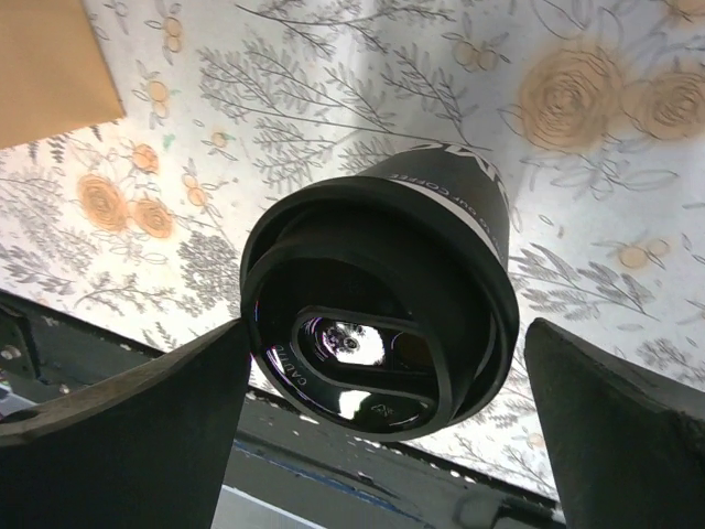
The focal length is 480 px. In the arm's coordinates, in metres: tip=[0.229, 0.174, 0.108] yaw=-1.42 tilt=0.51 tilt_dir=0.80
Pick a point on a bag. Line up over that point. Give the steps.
Bag: pixel (13, 74)
Going straight down, the gripper lands at: (387, 328)
Error right in the picture ≈ -0.200 m
Error up in the picture ≈ 0.067 m
Picture right, in the arm's axes = (cos(yaw), sin(yaw)) = (cos(-1.42), sin(-1.42)) = (0.150, -0.989)
Picture up, in the arm's axes = (-sin(yaw), cos(yaw)) = (0.989, 0.150)
Move = error right × picture right + error up × picture up = -0.200 × (0.150, -0.989) + 0.067 × (0.989, 0.150) = (0.036, 0.208) m
Goal = tip + move = (0.229, 0.174) + (0.036, 0.208) = (0.265, 0.382) m
Distance to move = √(0.036² + 0.208²) = 0.211 m
Lined up already (within 0.02 m)? 0.211 ≥ 0.02, so no
